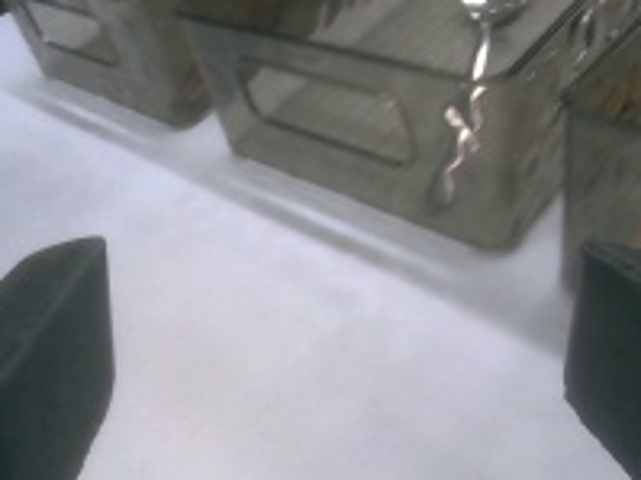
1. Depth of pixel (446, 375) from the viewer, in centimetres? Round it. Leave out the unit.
23
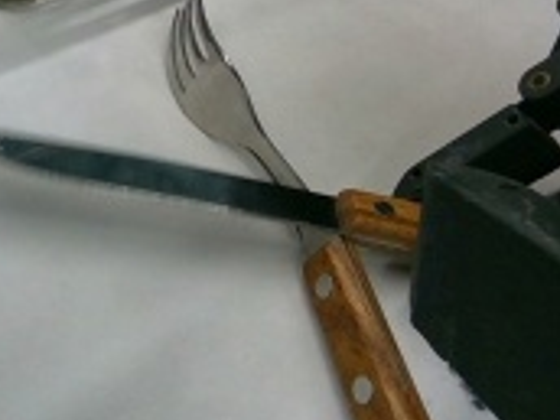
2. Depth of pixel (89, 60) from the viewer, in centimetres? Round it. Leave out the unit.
22
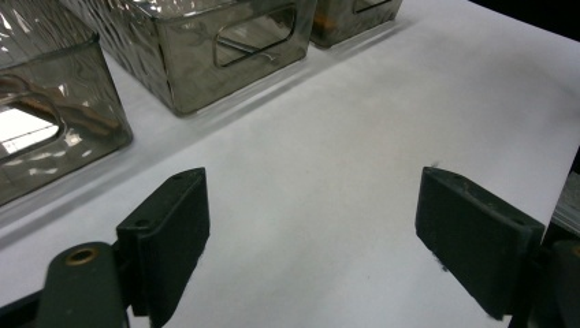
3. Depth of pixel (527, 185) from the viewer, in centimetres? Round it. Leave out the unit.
23
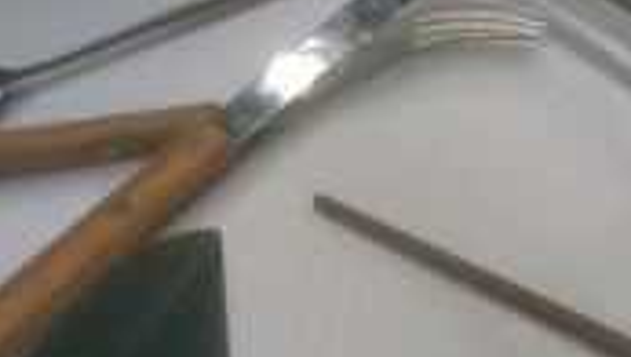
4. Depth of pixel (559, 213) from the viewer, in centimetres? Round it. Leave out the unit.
21
